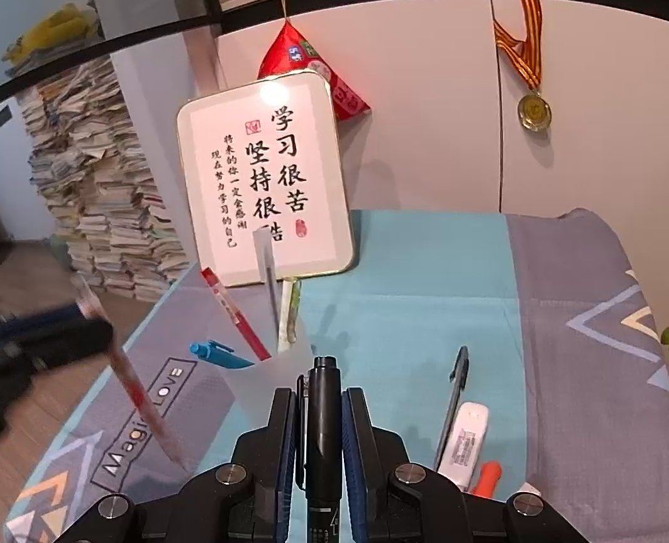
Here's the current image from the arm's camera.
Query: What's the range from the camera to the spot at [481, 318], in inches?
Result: 14.0 in
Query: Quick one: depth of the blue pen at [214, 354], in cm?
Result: 21.8 cm
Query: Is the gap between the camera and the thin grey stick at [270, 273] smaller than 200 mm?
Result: no
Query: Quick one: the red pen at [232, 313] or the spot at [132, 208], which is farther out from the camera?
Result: the spot at [132, 208]
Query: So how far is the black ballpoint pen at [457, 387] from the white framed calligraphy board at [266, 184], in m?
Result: 0.299 m
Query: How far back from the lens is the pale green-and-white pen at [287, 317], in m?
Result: 0.263 m
